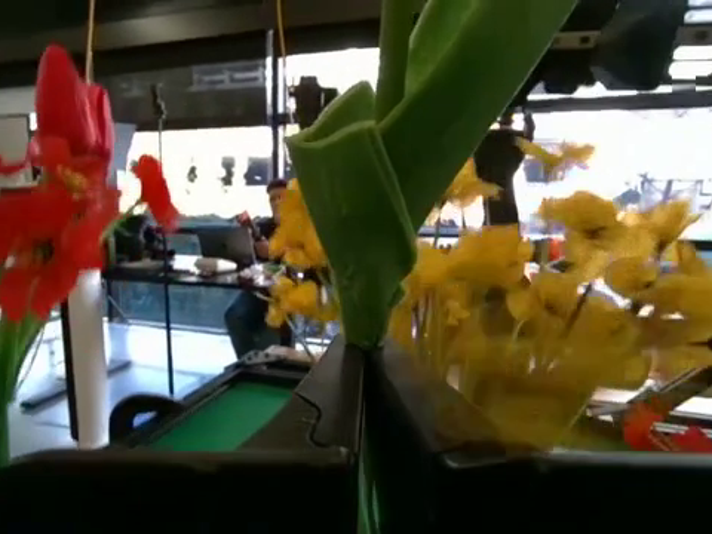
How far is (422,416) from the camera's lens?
68 millimetres

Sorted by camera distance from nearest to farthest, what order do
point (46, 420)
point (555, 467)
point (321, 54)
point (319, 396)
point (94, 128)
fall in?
point (555, 467)
point (319, 396)
point (94, 128)
point (46, 420)
point (321, 54)

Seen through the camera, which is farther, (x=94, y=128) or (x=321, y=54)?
(x=321, y=54)

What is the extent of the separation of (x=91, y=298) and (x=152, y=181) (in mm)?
2087

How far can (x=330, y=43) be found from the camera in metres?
3.22

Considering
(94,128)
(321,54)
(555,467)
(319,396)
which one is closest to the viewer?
(555,467)

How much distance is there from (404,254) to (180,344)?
3.69 m

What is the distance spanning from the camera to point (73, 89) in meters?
0.19

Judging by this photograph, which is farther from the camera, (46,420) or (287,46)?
(287,46)

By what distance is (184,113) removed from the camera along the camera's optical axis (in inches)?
139.33

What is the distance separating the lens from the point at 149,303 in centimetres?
358.4

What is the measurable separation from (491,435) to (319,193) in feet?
0.16

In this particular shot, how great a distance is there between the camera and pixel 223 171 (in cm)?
355.6

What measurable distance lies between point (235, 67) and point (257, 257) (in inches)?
70.10

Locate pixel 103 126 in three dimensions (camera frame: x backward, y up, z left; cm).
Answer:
(-21.2, 6.4, 11.6)

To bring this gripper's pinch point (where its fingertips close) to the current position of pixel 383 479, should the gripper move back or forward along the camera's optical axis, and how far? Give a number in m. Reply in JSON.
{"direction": "back", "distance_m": 0.026}

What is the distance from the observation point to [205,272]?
2208 millimetres

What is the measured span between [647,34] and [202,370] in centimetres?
306.7

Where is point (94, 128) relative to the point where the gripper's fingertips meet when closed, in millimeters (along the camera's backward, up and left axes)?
(-90, 80, 116)

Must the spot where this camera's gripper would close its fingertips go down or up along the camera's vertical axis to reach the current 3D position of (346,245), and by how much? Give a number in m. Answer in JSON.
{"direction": "up", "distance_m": 0.024}

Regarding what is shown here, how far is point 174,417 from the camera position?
1.821 feet

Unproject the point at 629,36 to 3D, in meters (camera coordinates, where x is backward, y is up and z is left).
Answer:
(-0.293, 0.135, -0.160)

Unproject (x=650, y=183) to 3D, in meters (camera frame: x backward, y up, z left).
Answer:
(-3.113, 0.520, -1.822)

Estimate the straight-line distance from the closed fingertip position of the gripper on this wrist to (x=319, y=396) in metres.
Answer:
0.04

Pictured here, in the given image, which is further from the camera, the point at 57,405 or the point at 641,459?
the point at 57,405

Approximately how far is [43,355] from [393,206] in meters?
3.80

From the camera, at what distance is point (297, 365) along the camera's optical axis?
751 mm
